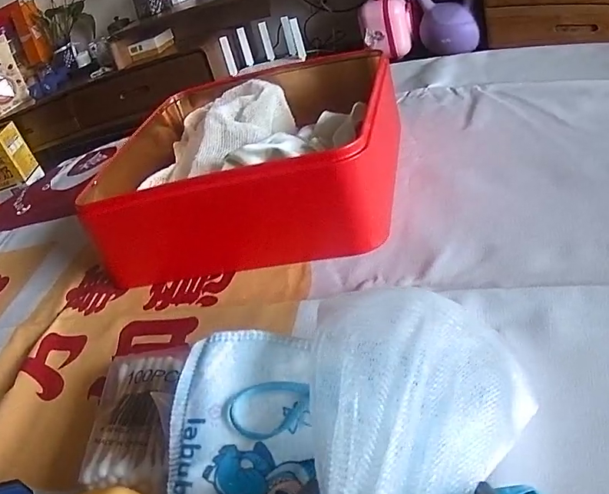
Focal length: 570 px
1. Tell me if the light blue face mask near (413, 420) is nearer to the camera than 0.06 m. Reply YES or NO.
NO
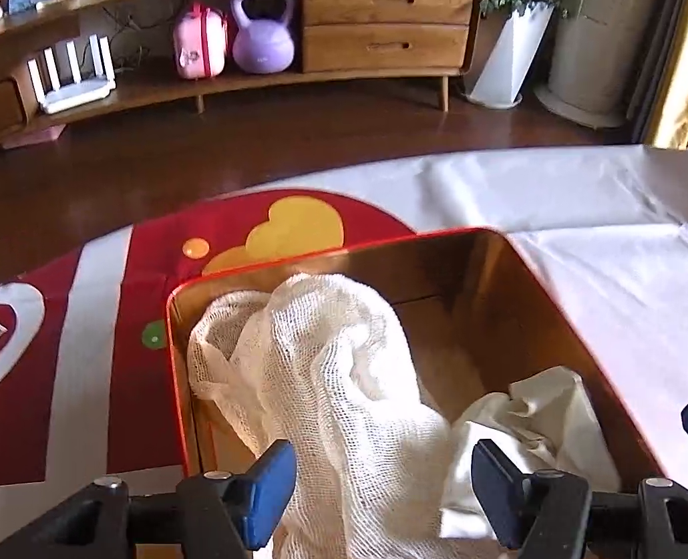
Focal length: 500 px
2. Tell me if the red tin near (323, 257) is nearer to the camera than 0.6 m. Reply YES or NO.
YES
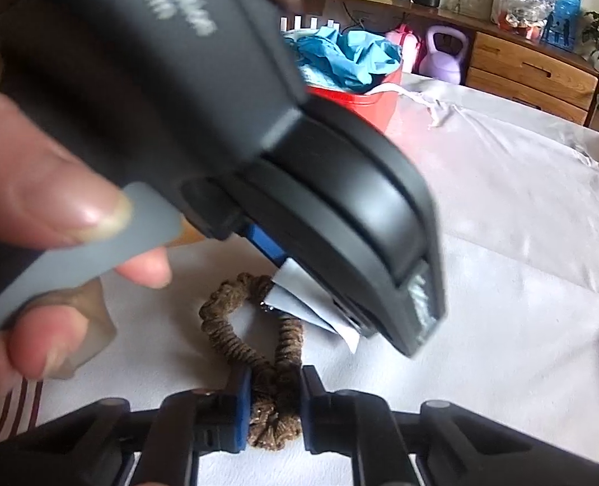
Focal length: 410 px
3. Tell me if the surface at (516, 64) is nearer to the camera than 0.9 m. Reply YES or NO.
NO
